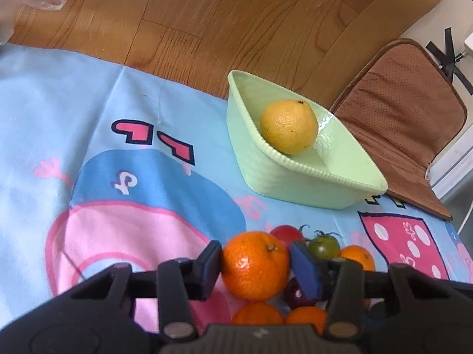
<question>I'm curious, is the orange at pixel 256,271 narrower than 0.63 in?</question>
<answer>no</answer>
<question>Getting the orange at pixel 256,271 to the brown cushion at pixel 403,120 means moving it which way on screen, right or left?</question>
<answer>right</answer>
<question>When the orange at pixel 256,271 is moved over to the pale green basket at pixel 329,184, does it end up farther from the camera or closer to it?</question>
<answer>farther</answer>
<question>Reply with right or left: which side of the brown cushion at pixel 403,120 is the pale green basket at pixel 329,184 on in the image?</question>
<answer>left</answer>
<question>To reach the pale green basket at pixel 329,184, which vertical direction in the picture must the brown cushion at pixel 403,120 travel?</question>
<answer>down</answer>
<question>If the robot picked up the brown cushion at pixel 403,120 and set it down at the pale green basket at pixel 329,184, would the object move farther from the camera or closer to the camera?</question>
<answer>closer</answer>
